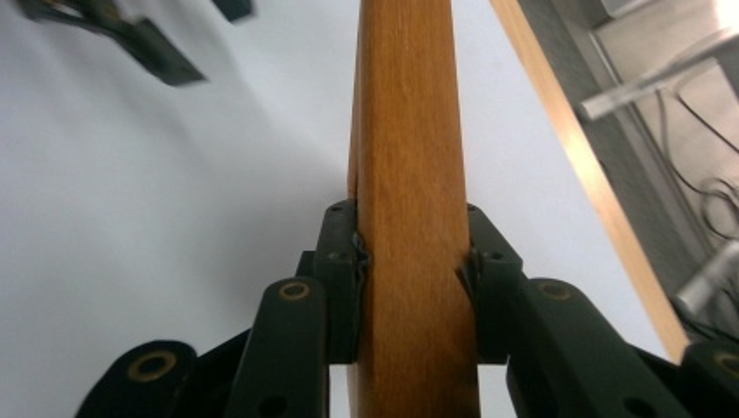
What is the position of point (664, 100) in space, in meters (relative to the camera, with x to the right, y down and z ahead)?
(1.214, -0.445, 1.541)

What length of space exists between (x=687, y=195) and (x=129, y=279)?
1895 mm

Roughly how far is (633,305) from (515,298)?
362 millimetres

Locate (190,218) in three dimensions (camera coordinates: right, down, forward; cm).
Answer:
(-11.1, 0.6, 23.5)

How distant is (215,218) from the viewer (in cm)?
24.0

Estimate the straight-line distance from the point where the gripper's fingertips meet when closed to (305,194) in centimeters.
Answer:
16.1

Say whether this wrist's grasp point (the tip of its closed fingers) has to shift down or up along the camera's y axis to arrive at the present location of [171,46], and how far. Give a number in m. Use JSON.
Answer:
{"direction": "up", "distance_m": 0.085}

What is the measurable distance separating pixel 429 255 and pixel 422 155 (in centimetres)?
2.3

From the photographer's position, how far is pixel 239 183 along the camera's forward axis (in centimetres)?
24.9

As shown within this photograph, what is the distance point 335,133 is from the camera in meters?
0.28

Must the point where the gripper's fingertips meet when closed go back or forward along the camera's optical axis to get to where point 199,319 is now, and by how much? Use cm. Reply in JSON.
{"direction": "forward", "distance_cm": 11.4}

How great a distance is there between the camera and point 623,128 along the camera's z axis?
56.01 inches

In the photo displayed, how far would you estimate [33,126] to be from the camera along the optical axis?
0.21m

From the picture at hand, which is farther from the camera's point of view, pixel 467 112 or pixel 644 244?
pixel 644 244

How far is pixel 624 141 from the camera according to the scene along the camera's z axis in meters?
1.41

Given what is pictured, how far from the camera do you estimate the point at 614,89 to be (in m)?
1.40

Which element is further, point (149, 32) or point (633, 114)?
point (633, 114)

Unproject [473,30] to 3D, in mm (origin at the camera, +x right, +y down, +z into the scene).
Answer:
(96, -164, 347)

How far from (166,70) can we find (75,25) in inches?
1.45

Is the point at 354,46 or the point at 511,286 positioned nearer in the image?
the point at 511,286

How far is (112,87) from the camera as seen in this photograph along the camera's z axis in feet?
0.76

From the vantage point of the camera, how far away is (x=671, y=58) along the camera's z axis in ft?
5.41

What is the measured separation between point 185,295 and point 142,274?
0.089 ft

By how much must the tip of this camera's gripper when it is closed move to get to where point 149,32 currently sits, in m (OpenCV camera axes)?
(-0.110, -0.087, 0.060)

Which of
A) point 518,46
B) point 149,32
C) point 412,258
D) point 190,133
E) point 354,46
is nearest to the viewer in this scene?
point 412,258

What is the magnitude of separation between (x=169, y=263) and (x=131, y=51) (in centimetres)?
11.8

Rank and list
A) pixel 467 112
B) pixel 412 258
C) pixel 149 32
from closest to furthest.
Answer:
pixel 412 258, pixel 149 32, pixel 467 112
